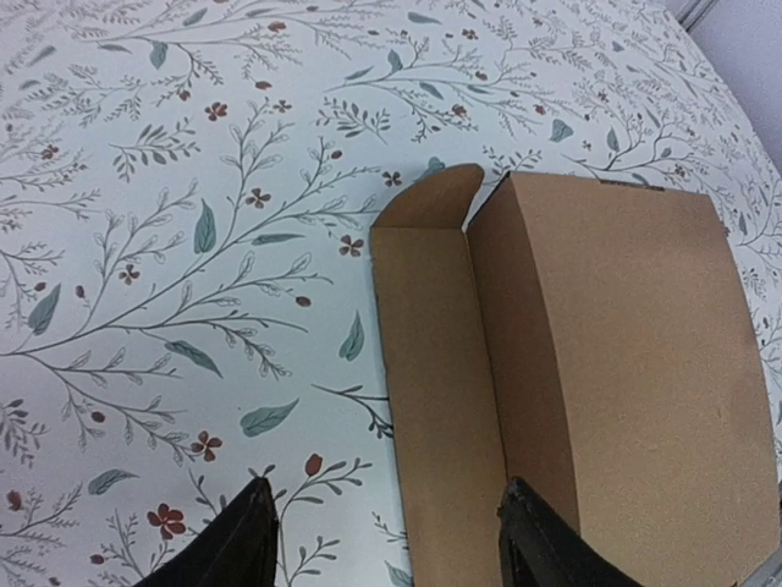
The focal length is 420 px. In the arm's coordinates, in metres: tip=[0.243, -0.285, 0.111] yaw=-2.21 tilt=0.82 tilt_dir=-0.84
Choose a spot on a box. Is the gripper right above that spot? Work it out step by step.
Box: at (568, 336)
Going straight down, the gripper lands at: (342, 471)
Error right in the image: about 0.091 m
Error up in the image: about 0.058 m
Image right, in the arm's axes = (cos(yaw), sin(yaw)) = (cos(-2.21), sin(-2.21)) = (-0.597, -0.803)
Image up, in the arm's axes = (-sin(yaw), cos(yaw)) = (0.803, -0.597)
Move = error right * image right + error up * image up = 0.091 * (-0.597, -0.803) + 0.058 * (0.803, -0.597) = (-0.008, -0.108) m
Goal = tip + move = (0.243, -0.285) + (-0.008, -0.108) = (0.235, -0.393) m
Distance to move = sqrt((-0.008)^2 + (-0.108)^2) = 0.108 m
Lined up (within 0.02 m)? 0.108 >= 0.02, so no
